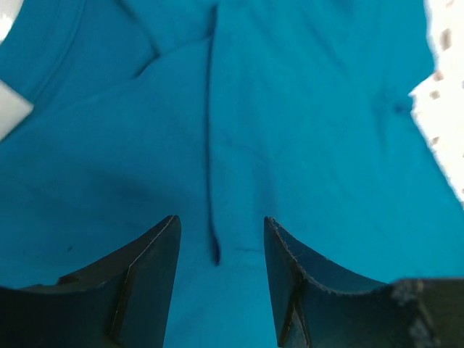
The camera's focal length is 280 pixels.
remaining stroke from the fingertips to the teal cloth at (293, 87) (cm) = 11.2
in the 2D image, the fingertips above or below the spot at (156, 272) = above
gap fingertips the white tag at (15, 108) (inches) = 4.6
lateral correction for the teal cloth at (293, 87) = right
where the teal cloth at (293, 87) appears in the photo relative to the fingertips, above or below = above
